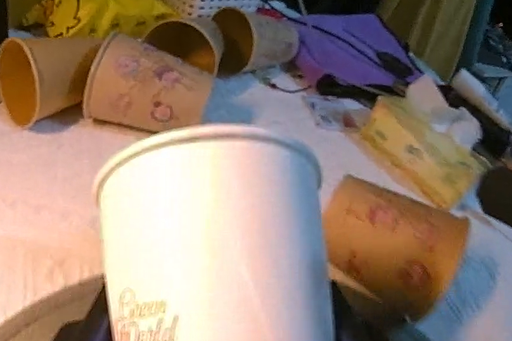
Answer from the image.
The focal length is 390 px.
How long is the brown printed cup @ (141, 87), as best you can tell (millimeters)? Tell me briefly.
Answer:
84 millimeters or so.
What's the camera's distance to the white paper cup @ (211, 224) (millimeters)? Tell me briefly.
Answer:
Approximately 83 millimeters.
The brown printed cup @ (141, 87) is how far from the camera (millimeters)? Tell me briefly.
Answer:
About 259 millimeters.
Measure how far the white paper cup @ (211, 224) and the brown printed cup @ (141, 87) are from each other. Use millimeters. Tell me briefly.
Answer:
About 200 millimeters.
